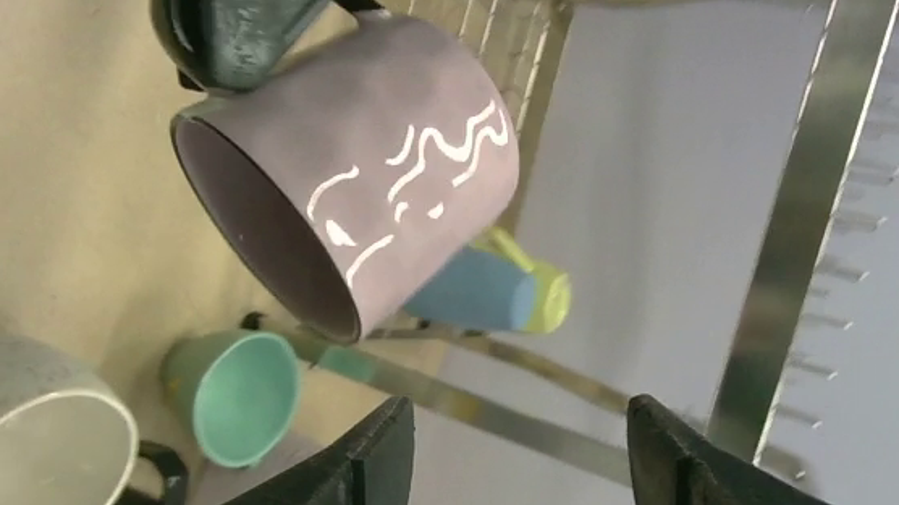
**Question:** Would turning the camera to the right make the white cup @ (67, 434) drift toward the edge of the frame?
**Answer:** yes

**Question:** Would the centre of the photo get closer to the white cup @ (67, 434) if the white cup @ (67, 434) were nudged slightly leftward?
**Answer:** no

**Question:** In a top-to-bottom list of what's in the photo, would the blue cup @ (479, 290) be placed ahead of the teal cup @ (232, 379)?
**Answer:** yes

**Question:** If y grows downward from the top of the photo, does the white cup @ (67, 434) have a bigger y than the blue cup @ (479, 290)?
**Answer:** yes

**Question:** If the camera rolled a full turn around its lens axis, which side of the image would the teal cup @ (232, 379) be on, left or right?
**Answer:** left

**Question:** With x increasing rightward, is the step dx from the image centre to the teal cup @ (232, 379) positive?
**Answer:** no

